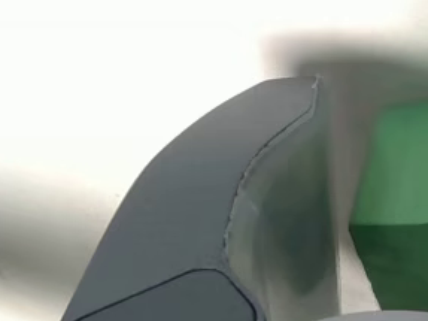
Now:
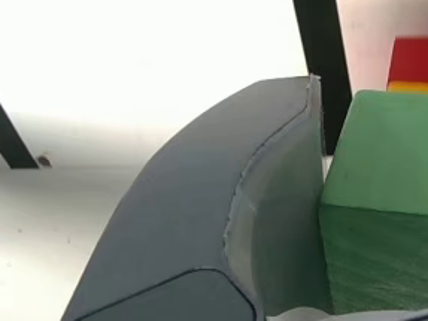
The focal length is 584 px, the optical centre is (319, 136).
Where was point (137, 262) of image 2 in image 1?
on the gripper
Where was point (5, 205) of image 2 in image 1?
out of view
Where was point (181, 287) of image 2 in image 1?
on the gripper
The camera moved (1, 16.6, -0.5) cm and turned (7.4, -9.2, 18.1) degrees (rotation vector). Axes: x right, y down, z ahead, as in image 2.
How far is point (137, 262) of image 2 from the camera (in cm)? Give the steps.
Match in image 1: it moves with the camera, so can't triangulate
Estimated depth ≈ 7.7 cm
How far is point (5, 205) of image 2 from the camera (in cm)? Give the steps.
Match in image 1: out of view, so can't triangulate
Estimated depth ≈ 35.9 cm
